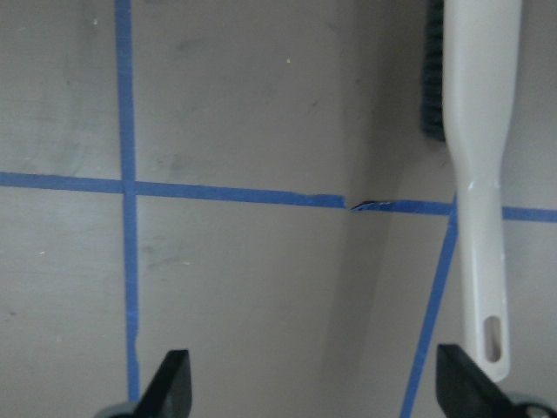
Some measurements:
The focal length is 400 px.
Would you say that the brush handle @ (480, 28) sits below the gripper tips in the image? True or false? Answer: false
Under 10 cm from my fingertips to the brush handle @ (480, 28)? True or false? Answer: false
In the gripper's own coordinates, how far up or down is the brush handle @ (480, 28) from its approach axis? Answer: up 14.7 cm
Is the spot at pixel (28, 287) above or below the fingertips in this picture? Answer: above
